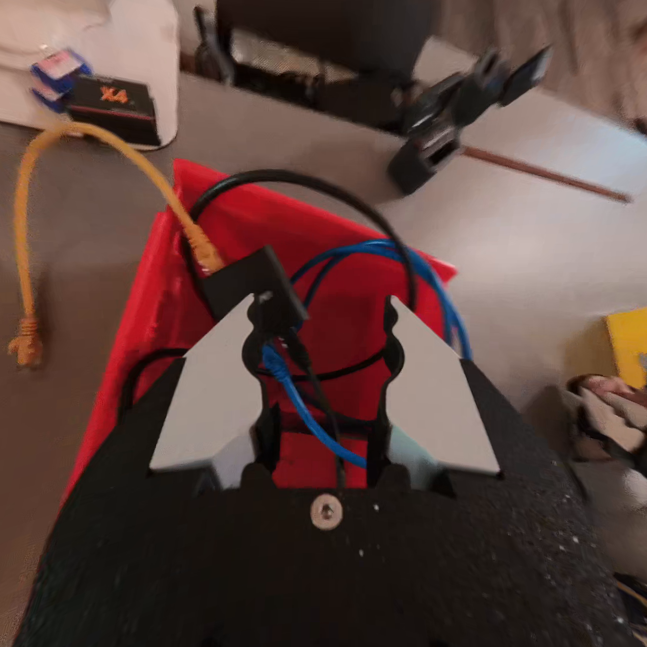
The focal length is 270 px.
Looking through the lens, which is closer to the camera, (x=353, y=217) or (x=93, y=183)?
(x=93, y=183)

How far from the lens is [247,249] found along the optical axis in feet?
0.75

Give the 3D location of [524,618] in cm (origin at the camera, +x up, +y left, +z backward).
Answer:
(-4.2, -2.9, -3.9)

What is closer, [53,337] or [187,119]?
[53,337]

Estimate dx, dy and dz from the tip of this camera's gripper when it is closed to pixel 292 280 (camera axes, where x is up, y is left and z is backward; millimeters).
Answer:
(18, 25, -62)

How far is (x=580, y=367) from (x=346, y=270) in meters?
0.45

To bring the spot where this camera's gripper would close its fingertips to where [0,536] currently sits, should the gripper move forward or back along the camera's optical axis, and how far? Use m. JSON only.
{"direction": "forward", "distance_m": 0.031}

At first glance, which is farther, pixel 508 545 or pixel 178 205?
pixel 178 205

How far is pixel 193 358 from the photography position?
0.295ft

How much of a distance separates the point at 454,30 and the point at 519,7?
732mm

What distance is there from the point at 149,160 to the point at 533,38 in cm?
271.1

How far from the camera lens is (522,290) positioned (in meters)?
0.41

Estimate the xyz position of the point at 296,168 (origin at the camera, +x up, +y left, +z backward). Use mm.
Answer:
(168, 30, -295)

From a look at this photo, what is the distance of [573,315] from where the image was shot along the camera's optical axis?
1.448 ft

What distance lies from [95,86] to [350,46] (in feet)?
0.96

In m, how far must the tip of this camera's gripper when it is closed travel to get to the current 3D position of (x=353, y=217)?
0.20

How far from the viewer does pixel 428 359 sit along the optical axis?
0.09 metres

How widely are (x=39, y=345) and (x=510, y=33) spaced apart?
8.749ft

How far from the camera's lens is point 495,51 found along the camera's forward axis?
369 millimetres

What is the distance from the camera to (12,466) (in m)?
0.19

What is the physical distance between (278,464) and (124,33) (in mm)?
413

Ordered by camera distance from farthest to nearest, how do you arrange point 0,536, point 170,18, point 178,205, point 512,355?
point 512,355
point 170,18
point 0,536
point 178,205

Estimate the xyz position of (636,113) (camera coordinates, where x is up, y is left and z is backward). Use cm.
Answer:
(165.6, -246.4, -214.0)

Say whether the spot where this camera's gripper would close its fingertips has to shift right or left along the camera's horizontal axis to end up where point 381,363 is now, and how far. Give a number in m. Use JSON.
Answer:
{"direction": "right", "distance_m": 0.056}

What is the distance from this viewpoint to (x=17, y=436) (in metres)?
0.19

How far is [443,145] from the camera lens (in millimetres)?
315

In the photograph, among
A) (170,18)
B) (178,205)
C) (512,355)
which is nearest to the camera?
(178,205)
